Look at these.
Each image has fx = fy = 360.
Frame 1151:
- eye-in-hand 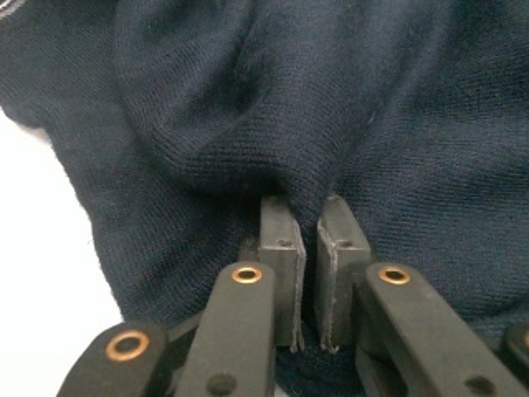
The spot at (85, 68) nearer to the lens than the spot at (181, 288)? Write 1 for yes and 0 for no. 0
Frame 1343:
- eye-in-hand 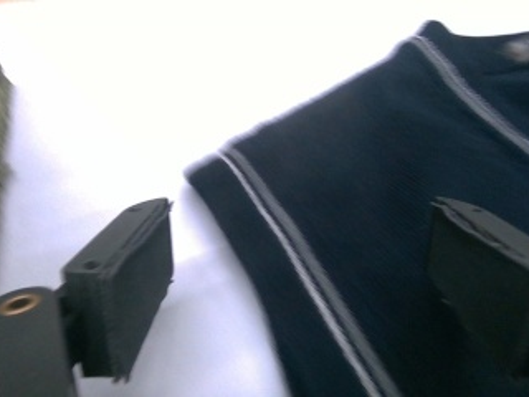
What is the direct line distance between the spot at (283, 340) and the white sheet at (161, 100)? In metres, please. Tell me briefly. It comes to 0.118 m.
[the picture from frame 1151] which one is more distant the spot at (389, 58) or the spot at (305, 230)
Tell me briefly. That's the spot at (389, 58).
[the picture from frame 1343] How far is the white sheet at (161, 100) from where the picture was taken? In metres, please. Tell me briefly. It's 0.161 m away.
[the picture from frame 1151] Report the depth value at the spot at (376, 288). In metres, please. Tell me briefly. The depth is 0.067 m.
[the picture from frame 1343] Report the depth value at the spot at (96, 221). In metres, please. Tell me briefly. Depth: 0.125 m.
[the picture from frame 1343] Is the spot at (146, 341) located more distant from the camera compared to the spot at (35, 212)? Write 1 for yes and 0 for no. 0
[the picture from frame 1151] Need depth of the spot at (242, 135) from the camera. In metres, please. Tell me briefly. Approximately 0.090 m.
